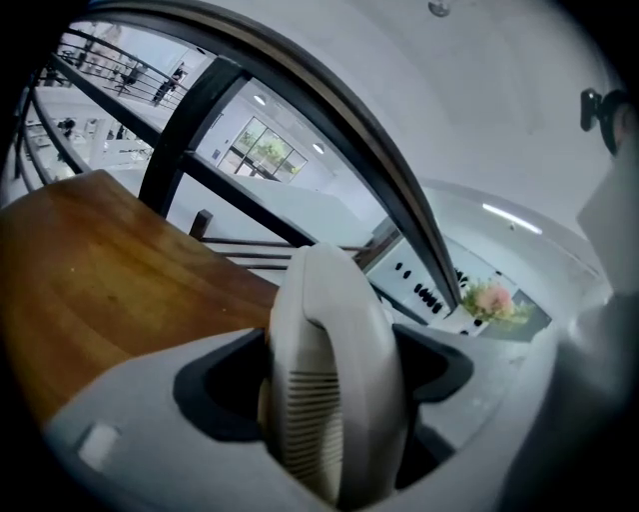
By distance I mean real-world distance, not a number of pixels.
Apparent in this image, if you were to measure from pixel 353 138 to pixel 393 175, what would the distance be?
0.377 ft

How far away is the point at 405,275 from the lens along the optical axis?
15.788ft

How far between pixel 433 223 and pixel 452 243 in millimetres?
4815

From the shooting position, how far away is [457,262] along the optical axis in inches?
132.54

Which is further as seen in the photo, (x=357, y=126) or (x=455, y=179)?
(x=455, y=179)

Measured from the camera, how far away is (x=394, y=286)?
16.046ft

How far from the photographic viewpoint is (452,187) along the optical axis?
1.859m

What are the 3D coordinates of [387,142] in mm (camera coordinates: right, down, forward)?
(130, -228, 247)

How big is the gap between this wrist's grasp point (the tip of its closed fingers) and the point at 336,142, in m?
0.302

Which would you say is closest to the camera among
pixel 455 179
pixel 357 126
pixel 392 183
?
pixel 357 126

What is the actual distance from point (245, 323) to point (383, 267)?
216.36 inches

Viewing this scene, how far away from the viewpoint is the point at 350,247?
2627 millimetres

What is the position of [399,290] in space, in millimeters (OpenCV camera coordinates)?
(2648, 1187, 4791)

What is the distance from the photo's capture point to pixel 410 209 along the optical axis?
0.336 m

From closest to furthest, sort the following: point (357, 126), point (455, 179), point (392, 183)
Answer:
1. point (357, 126)
2. point (392, 183)
3. point (455, 179)

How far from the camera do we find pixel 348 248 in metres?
2.591

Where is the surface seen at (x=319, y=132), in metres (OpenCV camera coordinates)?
(-0.005, -0.234, 0.239)

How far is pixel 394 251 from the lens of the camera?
510.1 cm

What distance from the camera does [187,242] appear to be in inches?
7.82

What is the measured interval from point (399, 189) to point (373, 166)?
0.083m

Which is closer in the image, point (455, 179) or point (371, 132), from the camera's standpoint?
point (371, 132)

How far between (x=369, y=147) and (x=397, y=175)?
0.088 metres

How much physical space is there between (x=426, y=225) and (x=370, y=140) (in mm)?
274

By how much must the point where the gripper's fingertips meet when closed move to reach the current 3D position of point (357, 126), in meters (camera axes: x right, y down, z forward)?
(0.056, -0.291, 0.113)
